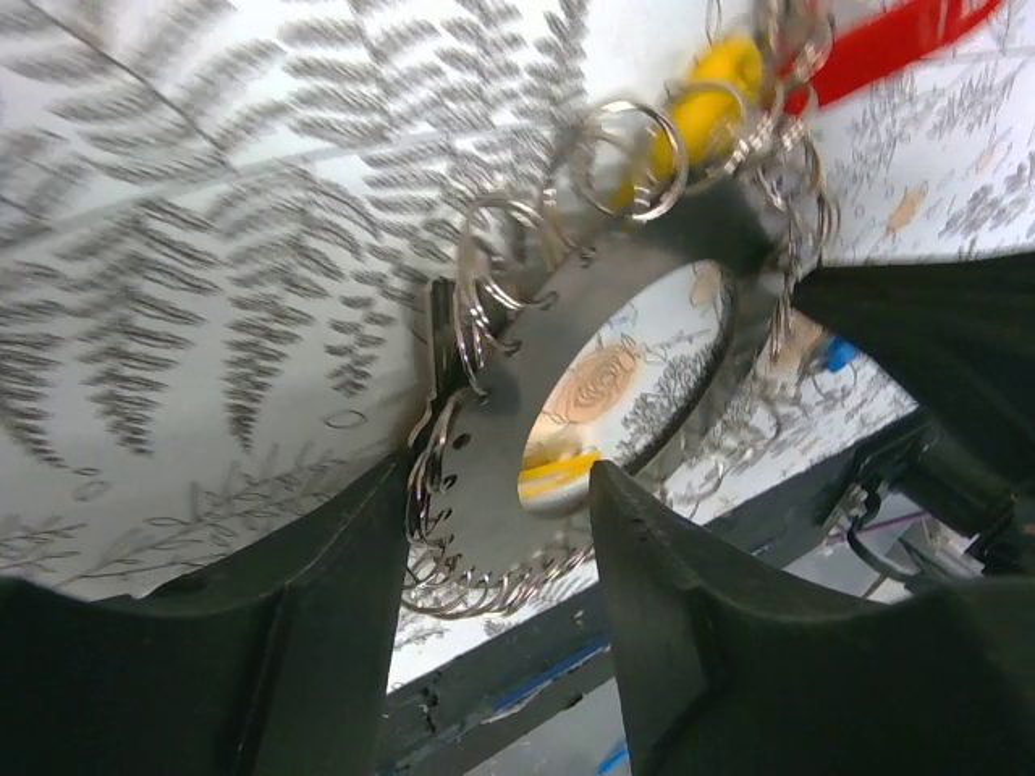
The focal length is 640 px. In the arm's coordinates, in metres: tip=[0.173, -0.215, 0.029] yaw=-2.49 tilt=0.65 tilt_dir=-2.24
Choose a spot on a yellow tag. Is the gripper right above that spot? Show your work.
Yellow tag: at (731, 63)
Going straight down, the gripper lands at: (484, 454)
Error right in the image ≈ 0.066 m
Error up in the image ≈ 0.077 m
Image right, in the arm's axes = (cos(yaw), sin(yaw)) = (cos(-2.49), sin(-2.49)) = (-0.795, -0.606)
Image up, in the arm's axes = (-sin(yaw), cos(yaw)) = (0.606, -0.795)
Move = error right * image right + error up * image up = 0.066 * (-0.795, -0.606) + 0.077 * (0.606, -0.795) = (-0.006, -0.101) m
Target = tip + move = (0.173, -0.215) + (-0.006, -0.101) = (0.167, -0.316) m
Distance to move = sqrt((-0.006)^2 + (-0.101)^2) = 0.101 m
Lined up (within 0.02 m)? 0.101 >= 0.02, so no
